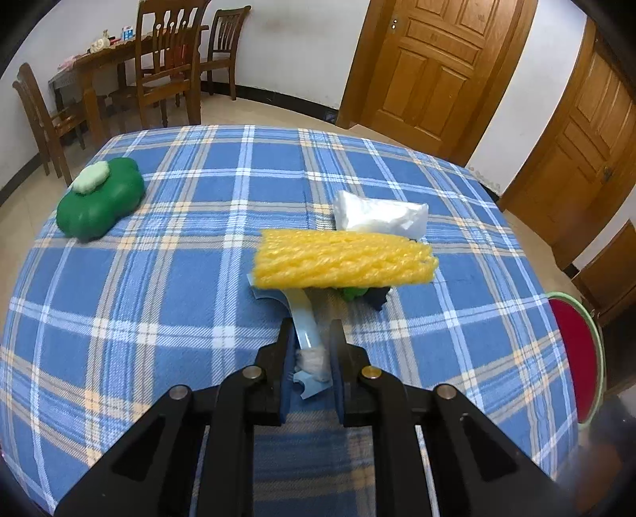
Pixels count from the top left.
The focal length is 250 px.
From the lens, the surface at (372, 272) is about 8.9cm away.
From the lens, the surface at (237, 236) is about 16.2cm away.
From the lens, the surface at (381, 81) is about 139.1cm away.
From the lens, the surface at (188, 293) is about 13.2cm away.
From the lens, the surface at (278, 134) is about 26.1cm away.
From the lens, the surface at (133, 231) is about 14.8cm away.
